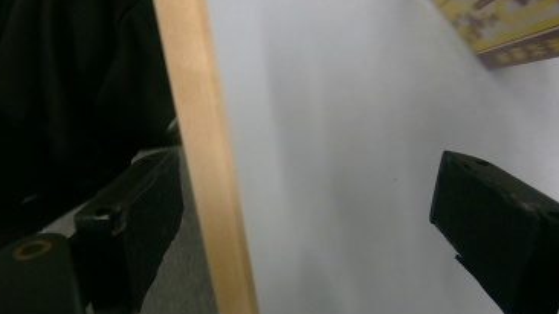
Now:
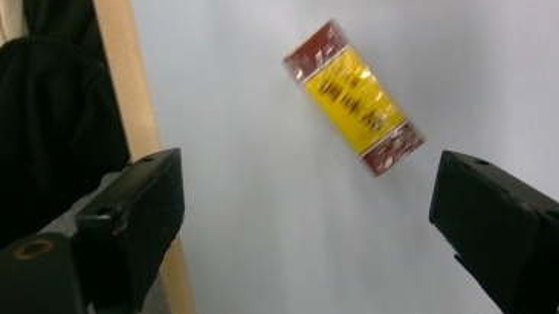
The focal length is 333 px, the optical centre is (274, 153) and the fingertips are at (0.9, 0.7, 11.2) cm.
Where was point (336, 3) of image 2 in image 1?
out of view
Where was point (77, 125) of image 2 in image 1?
[106, 73]
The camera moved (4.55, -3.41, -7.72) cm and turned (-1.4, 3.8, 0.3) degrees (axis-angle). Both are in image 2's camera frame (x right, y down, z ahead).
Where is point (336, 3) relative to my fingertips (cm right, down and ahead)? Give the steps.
Same point in image 1: out of view, so can't triangulate
Estimated depth ≈ 23.4 cm
Right of the camera = (x - centre x) * depth / focal length = (336 - 274) * 23.4 / 333 = 4.4 cm
Down from the camera = (y - centre y) * depth / focal length = (3 - 153) * 23.4 / 333 = -10.5 cm
From the fingertips = (right, down, depth) - fingertips = (4.4, -10.5, 23.4) - (0.9, 0.7, 11.2) = (3.5, -11.2, 12.2) cm
If I closed now, would that point be between the fingertips? no
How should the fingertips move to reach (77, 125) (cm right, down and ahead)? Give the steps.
Same point in image 1: (106, 73)
Lens distortion: small
With the camera's turn undone = (106, 73) rotated by (1.4, -3.8, -0.3) degrees = (76, 62)
Shift in y = 62 - 125 = -63 px
Pixels from centre = 62 - 153 = -91 px
Depth = (focal length * move down - pixels from centre * move ahead) / shift = (333 * (-3.41) - (-91) * (-7.72)) / (-63) = (-1135.53 - 702.52) / (-63) = -1838.05 / (-63) = 29.2 cm
Right of the camera = (x - centre x) * depth / focal length = (77 - 274) * 29.2 / 333 = -17.3 cm
Down from the camera = (y - centre y) * depth / focal length = (125 - 153) * 29.2 / 333 = -2.5 cm
From the fingertips = (right, down, depth) - fingertips = (-17.3, -2.5, 29.2) - (0.9, 0.7, 11.2) = (-18.2, -3.2, 18.0) cm
If I closed now, would that point be between the fingertips? no
